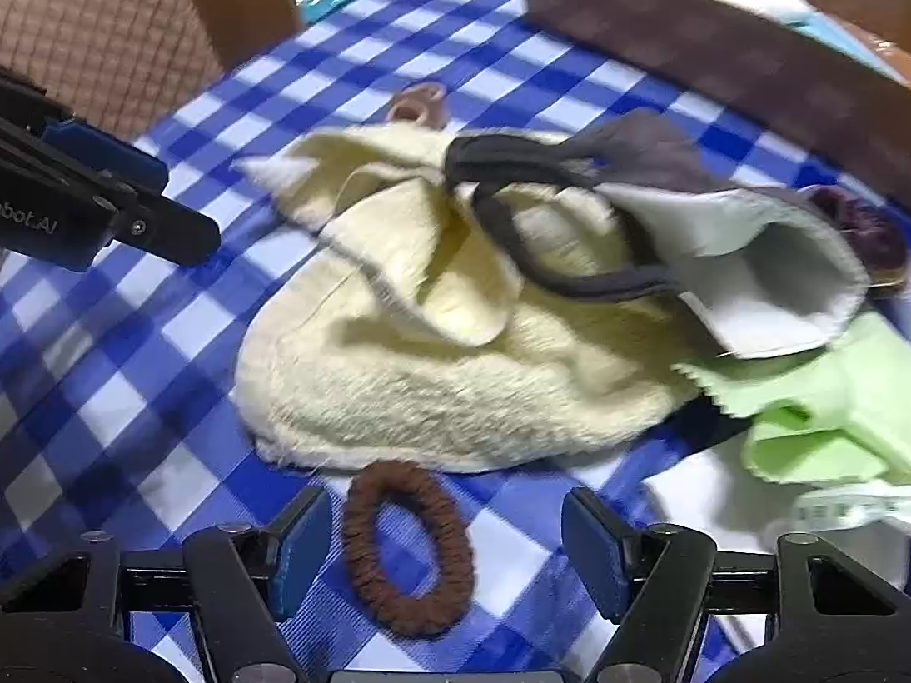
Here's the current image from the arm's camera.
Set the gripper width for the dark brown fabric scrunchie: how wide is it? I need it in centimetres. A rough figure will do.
4 centimetres.
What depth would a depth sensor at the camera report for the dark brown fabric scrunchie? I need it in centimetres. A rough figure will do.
18 centimetres.
